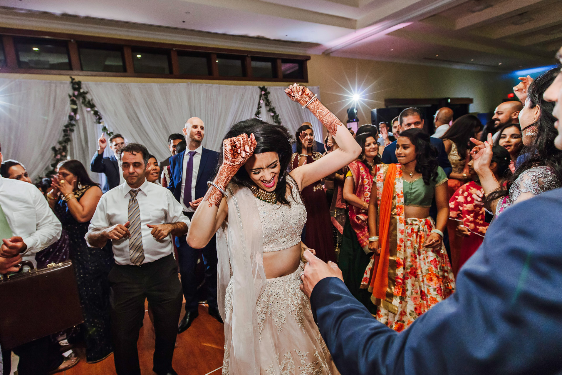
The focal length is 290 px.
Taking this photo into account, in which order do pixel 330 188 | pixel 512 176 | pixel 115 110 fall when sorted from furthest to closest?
1. pixel 115 110
2. pixel 330 188
3. pixel 512 176

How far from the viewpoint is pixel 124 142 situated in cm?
394

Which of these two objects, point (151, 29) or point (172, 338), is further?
point (151, 29)

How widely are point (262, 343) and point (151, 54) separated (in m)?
5.45

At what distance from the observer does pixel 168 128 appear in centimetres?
516

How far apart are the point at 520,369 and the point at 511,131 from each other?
2460 millimetres

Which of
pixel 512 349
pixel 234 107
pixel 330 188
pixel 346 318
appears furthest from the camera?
pixel 234 107

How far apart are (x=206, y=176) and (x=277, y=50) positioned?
437 cm

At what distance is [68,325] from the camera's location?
1.51 m

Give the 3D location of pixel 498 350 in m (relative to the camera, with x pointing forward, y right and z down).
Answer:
(0.34, 0.25, 0.19)

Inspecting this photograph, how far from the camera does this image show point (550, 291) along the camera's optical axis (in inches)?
12.4

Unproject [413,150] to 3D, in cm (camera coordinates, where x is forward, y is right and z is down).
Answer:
(222, 101, -28)

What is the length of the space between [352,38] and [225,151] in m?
5.93

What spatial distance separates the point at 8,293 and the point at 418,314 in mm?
2467

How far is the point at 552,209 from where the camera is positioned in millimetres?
335

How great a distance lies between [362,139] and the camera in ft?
10.3

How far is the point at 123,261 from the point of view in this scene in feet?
6.09

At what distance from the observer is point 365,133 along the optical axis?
10.5ft

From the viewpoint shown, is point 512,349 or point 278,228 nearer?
point 512,349

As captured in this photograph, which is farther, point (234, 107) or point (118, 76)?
point (234, 107)

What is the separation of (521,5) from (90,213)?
7.80m

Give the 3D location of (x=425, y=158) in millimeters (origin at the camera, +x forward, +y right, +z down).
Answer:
(2191, 1085, -217)

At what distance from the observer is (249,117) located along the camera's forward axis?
6.17 meters
